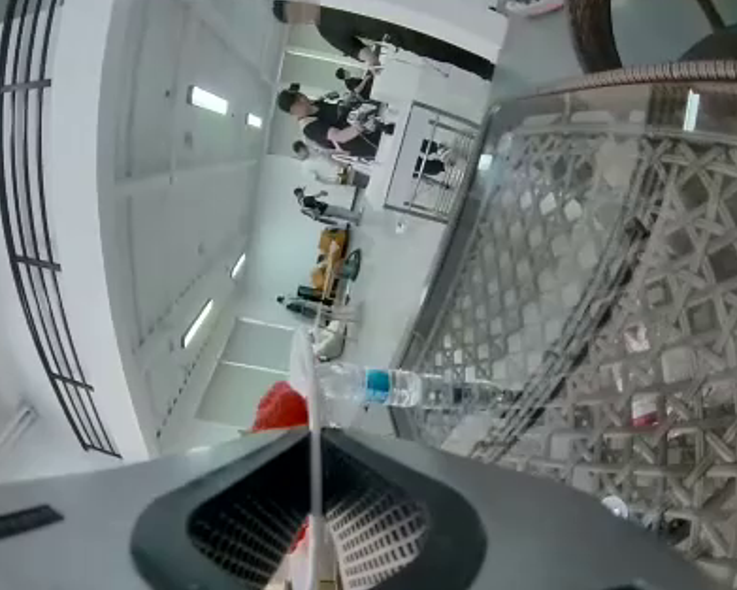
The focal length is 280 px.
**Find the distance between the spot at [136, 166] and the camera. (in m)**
The spot at [136, 166] lies at roughly 1.82 m from the camera.

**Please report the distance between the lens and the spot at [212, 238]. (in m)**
The camera sees the spot at [212, 238] at a depth of 4.06 m.

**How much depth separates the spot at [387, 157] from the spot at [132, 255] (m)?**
The depth of the spot at [132, 255] exceeds that of the spot at [387, 157] by 0.51 m.

